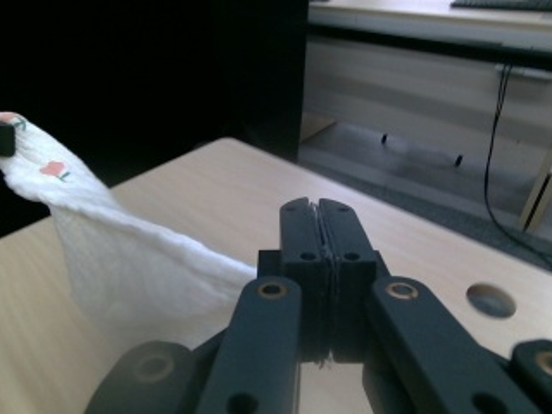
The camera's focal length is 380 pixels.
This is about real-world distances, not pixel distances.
the point at (x=509, y=226) ↔ the point at (x=387, y=104) distance	27.3 inches
the point at (x=547, y=100) camera distance	47.2 inches
farther target (the point at (x=83, y=316), the point at (x=387, y=104))	The point at (x=387, y=104)
3D distance between the point at (x=37, y=380) and the point at (x=547, y=100)	58.5 inches
